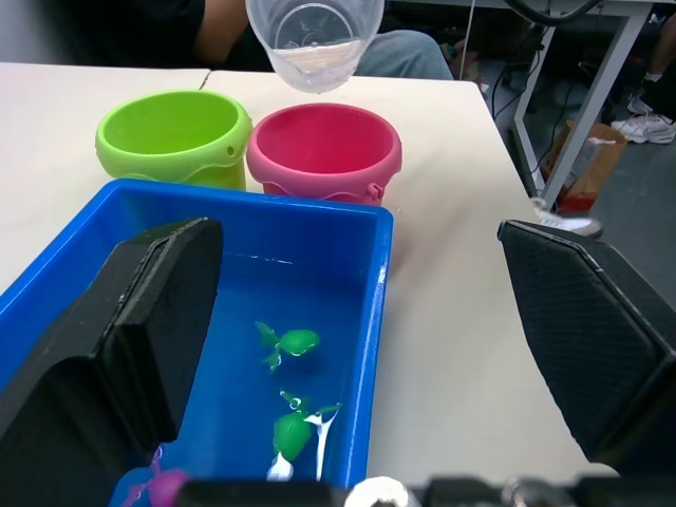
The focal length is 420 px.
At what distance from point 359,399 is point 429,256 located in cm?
19.7

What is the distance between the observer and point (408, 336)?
28.7 centimetres

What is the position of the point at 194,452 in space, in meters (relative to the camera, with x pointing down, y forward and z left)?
(0.108, 0.221, 0.077)

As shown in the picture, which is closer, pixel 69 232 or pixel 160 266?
pixel 160 266

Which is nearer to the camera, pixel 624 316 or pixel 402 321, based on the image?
pixel 624 316

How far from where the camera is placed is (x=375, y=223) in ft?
0.898

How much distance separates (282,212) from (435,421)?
162 millimetres

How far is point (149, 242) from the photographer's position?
73 millimetres

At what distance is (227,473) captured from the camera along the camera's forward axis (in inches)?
8.36

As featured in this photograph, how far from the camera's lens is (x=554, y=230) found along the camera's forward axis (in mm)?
86

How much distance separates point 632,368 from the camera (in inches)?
2.38

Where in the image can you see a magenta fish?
[162, 487]

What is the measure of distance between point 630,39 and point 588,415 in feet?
5.278

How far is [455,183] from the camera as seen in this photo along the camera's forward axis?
44.5 cm

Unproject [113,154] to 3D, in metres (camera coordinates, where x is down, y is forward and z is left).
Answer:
(-0.066, 0.278, 0.152)

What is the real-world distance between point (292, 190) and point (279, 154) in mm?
67

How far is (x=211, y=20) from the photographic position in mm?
856

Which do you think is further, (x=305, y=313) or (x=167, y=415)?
(x=305, y=313)
